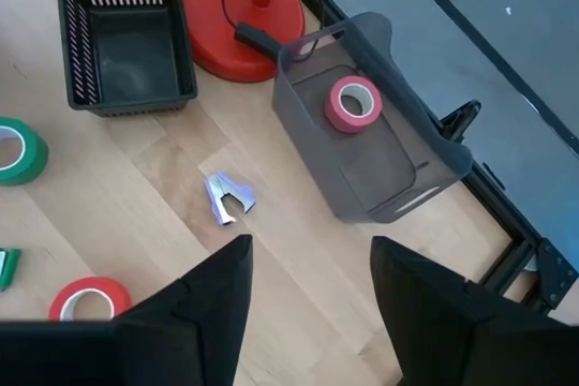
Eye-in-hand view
For the grey bin at column 381, row 169 to get to the purple staple remover, it must be dragged across the image to the left.
If the robot picked up the purple staple remover, it would carry it to the basket at column 130, row 76 by moving it to the left in the frame.
Left/right direction to push the pink tape roll to the basket at column 130, row 76: left.
Vertical direction in the photo, the grey bin at column 381, row 169 to the basket at column 130, row 76: up.
best vertical move in the frame to get closer to the pink tape roll: up
Vertical direction in the photo, the pink tape roll to the purple staple remover: down.
